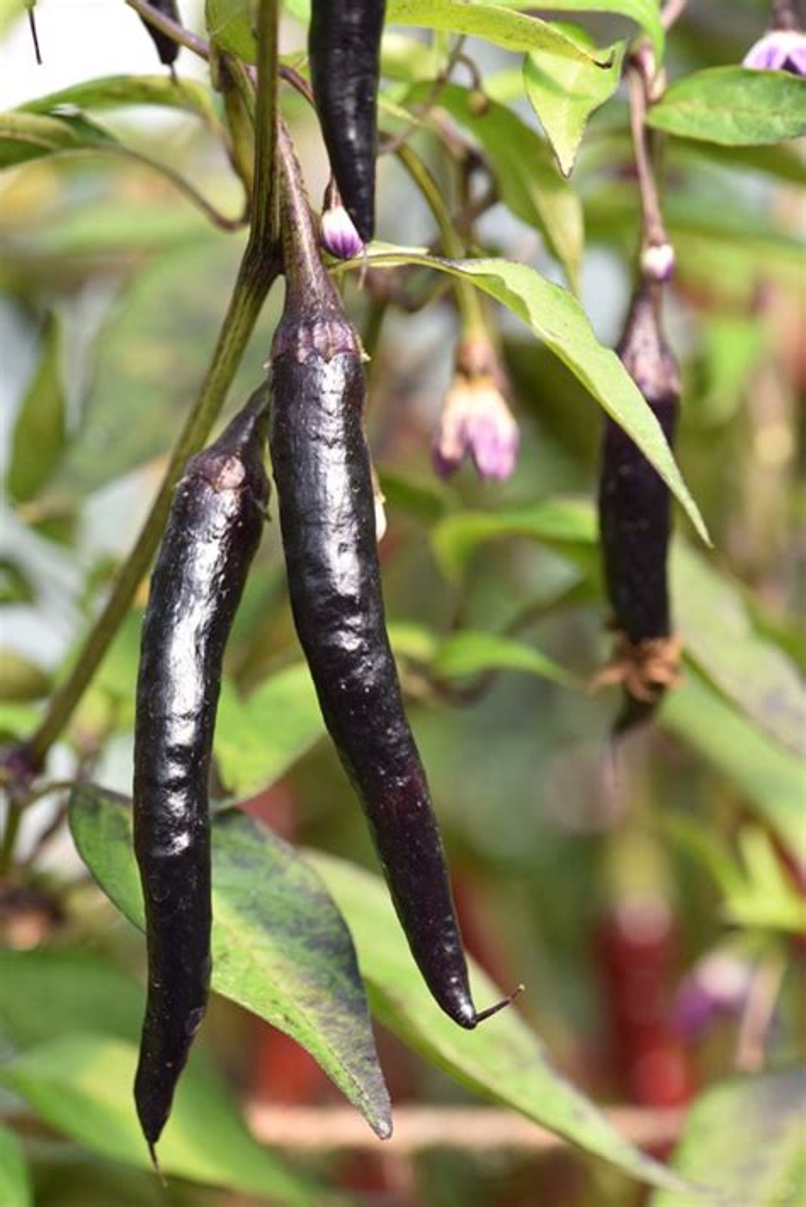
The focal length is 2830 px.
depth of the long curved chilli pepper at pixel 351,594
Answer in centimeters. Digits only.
28.8

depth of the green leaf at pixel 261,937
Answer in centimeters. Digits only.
33.9

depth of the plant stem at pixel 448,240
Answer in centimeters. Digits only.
36.3

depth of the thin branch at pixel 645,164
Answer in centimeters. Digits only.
36.2

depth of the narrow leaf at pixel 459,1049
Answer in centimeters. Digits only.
37.2

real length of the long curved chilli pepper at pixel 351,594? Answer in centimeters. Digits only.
9.4

